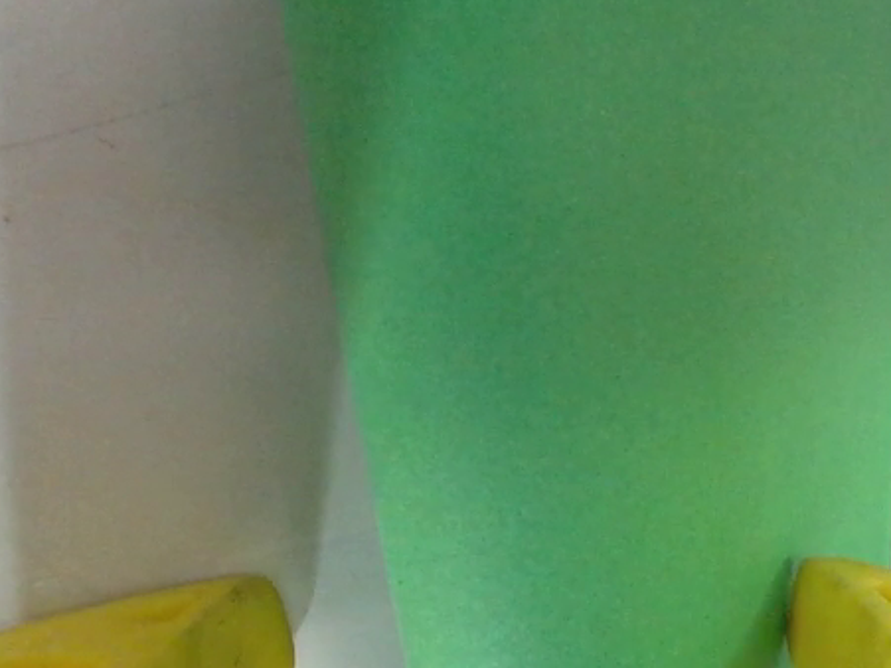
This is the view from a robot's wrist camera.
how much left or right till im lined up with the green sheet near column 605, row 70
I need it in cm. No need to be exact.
right by 1
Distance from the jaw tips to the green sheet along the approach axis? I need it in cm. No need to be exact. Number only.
2
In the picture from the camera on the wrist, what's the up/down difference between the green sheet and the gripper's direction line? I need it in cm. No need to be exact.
up by 6
